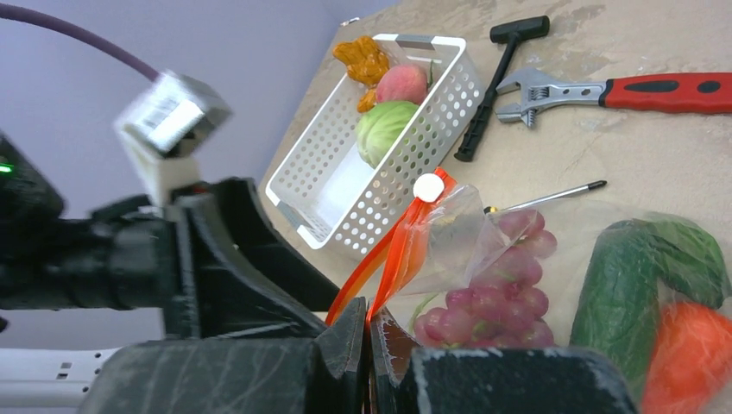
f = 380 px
Tell me how much more distant point [552, 283] is than point [370, 319]. Measure in centimeters. No need to be exact.
about 21 centimetres
how far is point [470, 90] from point [378, 185] in real life
Measure in centimeters. No need to be exact.
about 16 centimetres
Would point [379, 341] be farther from the viewpoint than point [378, 185]?
no
Which sits further from the lens, point [22, 104] or point [454, 47]?
point [22, 104]
